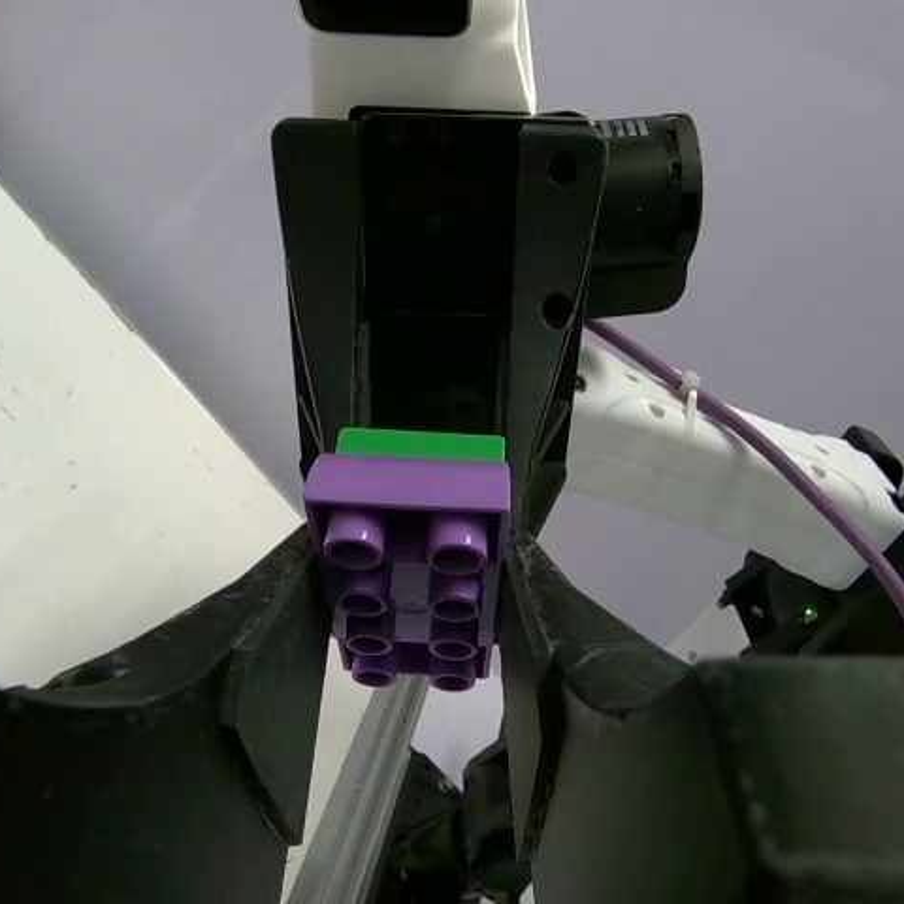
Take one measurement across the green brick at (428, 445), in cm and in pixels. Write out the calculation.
True size ≈ 3.0 cm
Edges: (338, 440), (503, 450)
Size in the image = sqrt((503 - 338)^2 + (450 - 440)^2) = 165 px
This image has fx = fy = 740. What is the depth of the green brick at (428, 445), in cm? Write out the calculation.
Depth = focal length * true size / size in the image = 740 * 3.0 / 165 = 13.5 cm
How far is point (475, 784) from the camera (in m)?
0.536
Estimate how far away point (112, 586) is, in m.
0.514
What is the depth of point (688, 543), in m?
0.740
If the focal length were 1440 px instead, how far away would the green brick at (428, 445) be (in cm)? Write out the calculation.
Depth = focal length * true size / size in the image = 1440 * 3.0 / 165 = 26.2 cm
